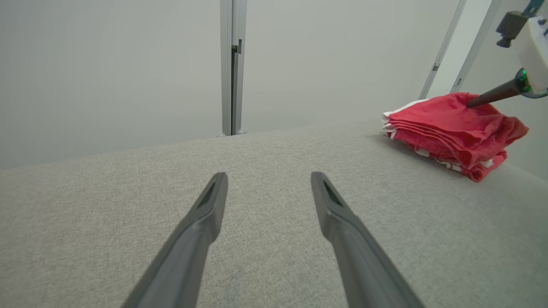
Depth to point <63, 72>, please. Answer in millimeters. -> About 402 mm
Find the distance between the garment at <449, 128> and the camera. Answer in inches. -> About 12.3 in
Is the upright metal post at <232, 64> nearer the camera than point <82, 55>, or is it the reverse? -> Point <82, 55>
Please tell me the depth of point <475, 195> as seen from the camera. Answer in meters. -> About 0.268 m
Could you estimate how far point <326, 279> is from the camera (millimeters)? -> About 150 mm
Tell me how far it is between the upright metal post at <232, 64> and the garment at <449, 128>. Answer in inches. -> About 21.2 in
